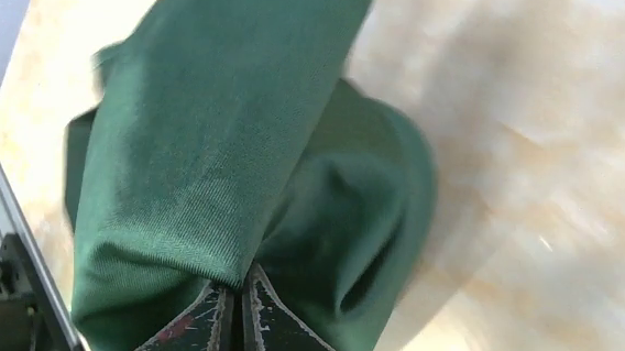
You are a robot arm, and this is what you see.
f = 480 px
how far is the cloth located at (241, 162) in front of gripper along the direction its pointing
0.5 centimetres
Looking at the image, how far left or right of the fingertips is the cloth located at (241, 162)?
0.1 centimetres right
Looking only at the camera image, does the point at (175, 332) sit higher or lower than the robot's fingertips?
lower
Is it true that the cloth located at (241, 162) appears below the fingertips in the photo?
no
